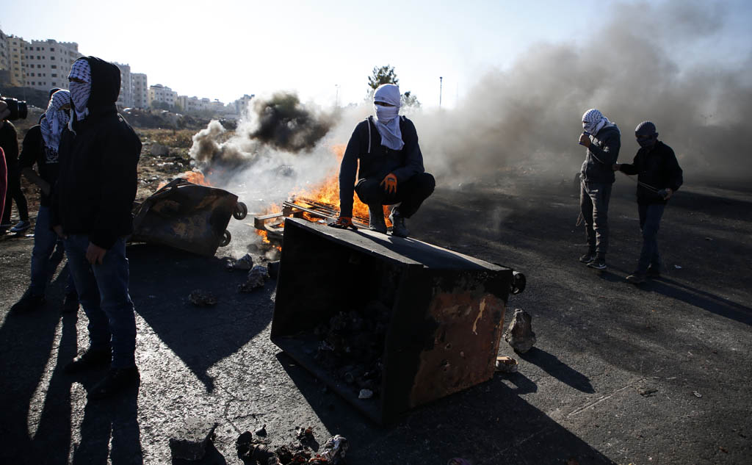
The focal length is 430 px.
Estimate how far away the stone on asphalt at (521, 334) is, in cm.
344.3
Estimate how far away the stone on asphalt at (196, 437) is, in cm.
217.6
